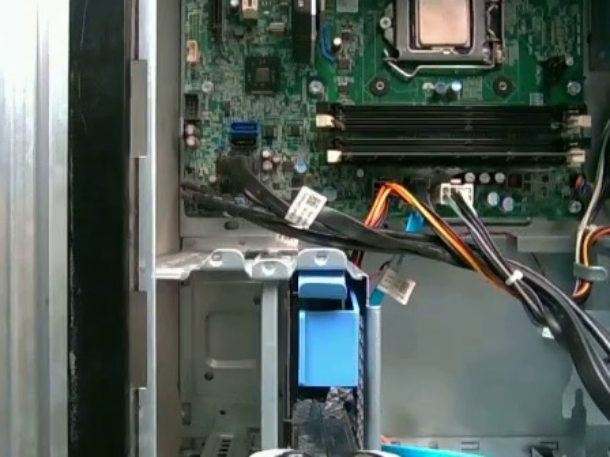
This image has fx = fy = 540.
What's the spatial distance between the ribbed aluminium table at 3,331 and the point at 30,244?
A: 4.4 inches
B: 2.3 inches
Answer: B
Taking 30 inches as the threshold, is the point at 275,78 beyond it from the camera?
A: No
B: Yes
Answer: A
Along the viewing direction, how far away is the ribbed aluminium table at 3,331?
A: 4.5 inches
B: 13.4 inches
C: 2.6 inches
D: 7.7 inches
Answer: B
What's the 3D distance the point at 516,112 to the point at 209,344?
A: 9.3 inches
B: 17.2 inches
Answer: A
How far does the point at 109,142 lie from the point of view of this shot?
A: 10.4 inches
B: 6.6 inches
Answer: B
